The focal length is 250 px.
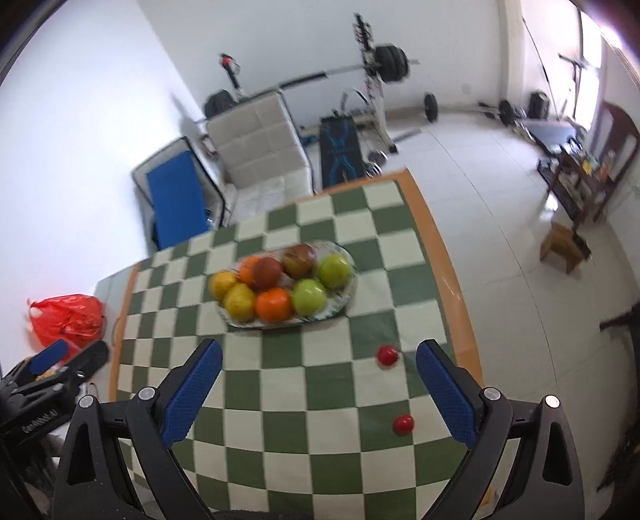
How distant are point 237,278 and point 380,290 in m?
0.26

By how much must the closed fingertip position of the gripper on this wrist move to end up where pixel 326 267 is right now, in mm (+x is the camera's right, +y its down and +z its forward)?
(13, -44, 266)

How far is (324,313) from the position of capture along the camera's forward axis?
39.0 centimetres

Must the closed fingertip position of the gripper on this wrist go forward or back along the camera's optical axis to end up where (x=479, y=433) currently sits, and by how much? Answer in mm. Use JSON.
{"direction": "back", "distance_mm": 77}

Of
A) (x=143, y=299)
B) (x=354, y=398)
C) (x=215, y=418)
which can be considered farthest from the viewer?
(x=143, y=299)

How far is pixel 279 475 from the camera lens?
0.956 ft

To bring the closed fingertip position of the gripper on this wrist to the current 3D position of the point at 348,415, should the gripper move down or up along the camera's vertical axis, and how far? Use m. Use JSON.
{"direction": "down", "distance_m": 0.179}

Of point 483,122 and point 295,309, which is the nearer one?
point 295,309

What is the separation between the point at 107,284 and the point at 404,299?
989 mm

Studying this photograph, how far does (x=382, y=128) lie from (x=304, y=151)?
42.70 inches

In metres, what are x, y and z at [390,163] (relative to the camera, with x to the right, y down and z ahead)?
(0.527, -0.783, 1.613)

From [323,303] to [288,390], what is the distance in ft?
0.51

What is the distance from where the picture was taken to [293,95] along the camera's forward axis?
1.69 meters

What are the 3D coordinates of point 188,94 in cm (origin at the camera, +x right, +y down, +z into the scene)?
(-110.5, -152.1, 148.9)

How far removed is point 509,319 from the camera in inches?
35.23

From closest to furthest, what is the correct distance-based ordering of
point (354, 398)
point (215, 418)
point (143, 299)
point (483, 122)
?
point (354, 398) < point (215, 418) < point (143, 299) < point (483, 122)

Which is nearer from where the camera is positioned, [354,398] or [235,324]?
[354,398]

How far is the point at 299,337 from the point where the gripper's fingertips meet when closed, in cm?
29.0

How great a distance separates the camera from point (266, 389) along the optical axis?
374 millimetres

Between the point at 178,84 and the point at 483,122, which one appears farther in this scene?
the point at 483,122

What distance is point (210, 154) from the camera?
70.45 inches

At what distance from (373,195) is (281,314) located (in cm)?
32.6

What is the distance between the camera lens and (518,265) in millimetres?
997

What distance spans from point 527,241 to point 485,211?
33.3 cm

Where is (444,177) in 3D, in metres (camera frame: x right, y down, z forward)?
(0.857, -0.637, 1.417)

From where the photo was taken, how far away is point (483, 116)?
171.0 centimetres

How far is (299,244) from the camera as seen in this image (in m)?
0.43
